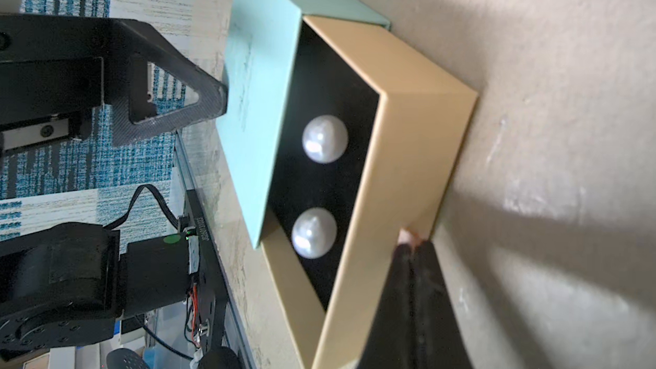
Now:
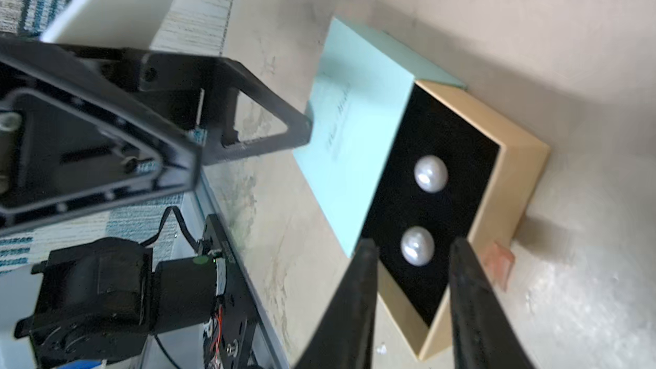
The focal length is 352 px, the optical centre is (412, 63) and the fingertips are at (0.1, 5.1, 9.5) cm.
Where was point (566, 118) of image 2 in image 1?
[501, 49]
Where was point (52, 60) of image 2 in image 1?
out of view
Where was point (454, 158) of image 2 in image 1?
[356, 117]
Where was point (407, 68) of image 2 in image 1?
[299, 3]
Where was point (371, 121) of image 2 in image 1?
[267, 78]
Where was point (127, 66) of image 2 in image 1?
out of view
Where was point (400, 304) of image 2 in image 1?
[303, 304]
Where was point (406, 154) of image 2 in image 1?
[300, 115]
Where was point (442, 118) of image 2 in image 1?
[335, 64]
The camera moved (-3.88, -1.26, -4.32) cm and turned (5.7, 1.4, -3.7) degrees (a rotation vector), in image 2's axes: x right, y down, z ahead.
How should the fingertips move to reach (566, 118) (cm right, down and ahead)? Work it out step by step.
Match in image 1: (501, 49)
Lens distortion: small
Without the rotation = (501, 49) rotated by (-5.7, -1.4, 3.7) degrees = (492, 89)
Shift in x = 492 - 566 = -74 px
Pixels from centre = 492 - 412 = 80 px
Depth = (focal length * move right - pixels from centre * move ahead) / shift = (352 * (-3.88) - 80 * (-4.32)) / (-74) = (-1365.76 - (-345.6)) / (-74) = -1020.16 / (-74) = 13.8 cm
Right of the camera ≈ 6.1 cm
Down from the camera ≈ 2.0 cm
From the fingertips = (right, down, depth) - fingertips = (6.1, 2.0, 13.8) - (0.1, 5.1, 9.5) = (6.0, -3.1, 4.3) cm
Between the fingers? no
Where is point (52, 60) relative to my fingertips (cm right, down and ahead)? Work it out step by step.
Match in image 1: out of view, so can't triangulate
Depth ≈ 13.2 cm
Right of the camera = (x - centre x) * depth / focal length = (52 - 412) * 13.2 / 352 = -13.5 cm
Down from the camera = (y - centre y) * depth / focal length = (60 - 63) * 13.2 / 352 = -0.1 cm
From the fingertips = (right, down, depth) - fingertips = (-13.5, -0.1, 13.2) - (0.1, 5.1, 9.5) = (-13.6, -5.2, 3.7) cm
Between the fingers? no
